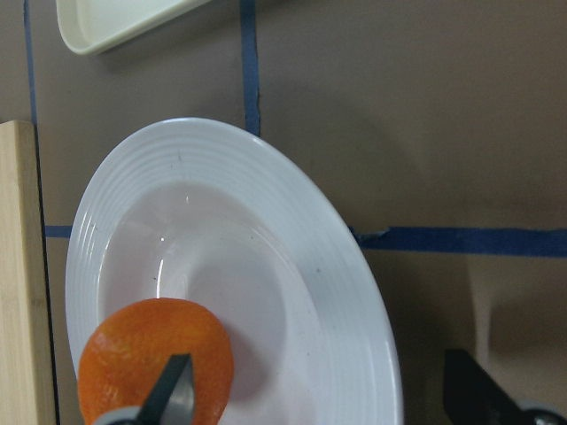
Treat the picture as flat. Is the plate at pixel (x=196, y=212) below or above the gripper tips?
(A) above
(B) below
(A) above
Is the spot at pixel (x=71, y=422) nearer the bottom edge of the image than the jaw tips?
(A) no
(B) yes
(B) yes
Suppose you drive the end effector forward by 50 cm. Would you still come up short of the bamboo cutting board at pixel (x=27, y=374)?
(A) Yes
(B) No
(B) No
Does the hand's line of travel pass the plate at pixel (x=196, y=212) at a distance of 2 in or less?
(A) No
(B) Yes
(A) No
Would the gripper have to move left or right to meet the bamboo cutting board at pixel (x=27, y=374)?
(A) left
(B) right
(A) left
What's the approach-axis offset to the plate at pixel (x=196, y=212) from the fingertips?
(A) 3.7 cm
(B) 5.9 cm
(B) 5.9 cm
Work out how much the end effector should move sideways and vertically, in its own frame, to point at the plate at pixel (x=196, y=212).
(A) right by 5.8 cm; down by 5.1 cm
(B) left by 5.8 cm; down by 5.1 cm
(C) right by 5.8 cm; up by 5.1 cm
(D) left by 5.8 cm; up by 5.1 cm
(D) left by 5.8 cm; up by 5.1 cm
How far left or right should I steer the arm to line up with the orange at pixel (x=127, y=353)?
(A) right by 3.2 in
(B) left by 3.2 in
(B) left by 3.2 in
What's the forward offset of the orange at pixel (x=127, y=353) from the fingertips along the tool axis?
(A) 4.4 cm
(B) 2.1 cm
(B) 2.1 cm
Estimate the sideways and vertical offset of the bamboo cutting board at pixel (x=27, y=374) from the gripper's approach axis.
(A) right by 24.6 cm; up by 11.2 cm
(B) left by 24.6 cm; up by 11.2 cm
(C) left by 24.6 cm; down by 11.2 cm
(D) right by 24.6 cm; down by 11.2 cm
(C) left by 24.6 cm; down by 11.2 cm
